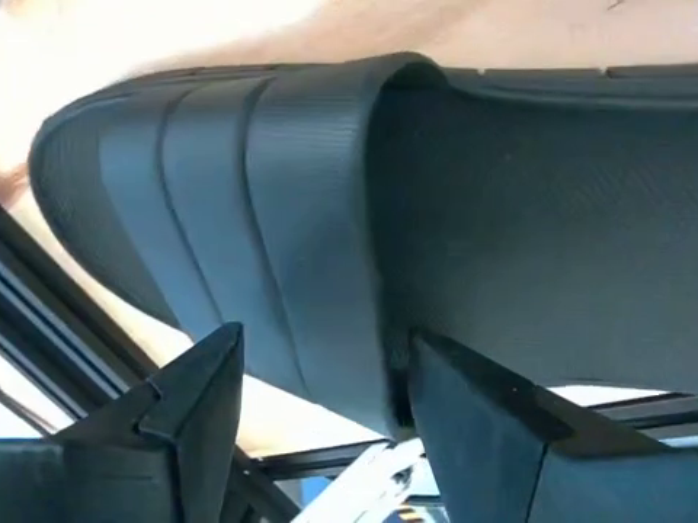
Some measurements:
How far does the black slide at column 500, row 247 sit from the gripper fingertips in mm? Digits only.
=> 67
